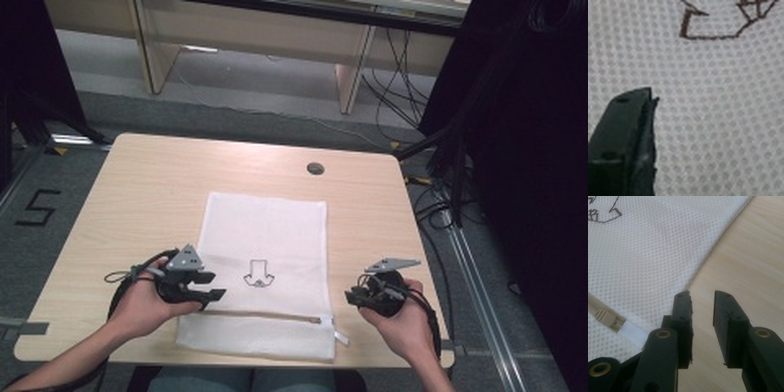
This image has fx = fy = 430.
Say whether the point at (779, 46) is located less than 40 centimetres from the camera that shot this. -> yes
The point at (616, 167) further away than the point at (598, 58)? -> no
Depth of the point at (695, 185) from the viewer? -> 15.0 centimetres
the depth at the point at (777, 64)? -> 17.7 centimetres
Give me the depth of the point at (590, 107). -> 16.1 centimetres
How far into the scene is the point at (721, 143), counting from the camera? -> 15.8 centimetres
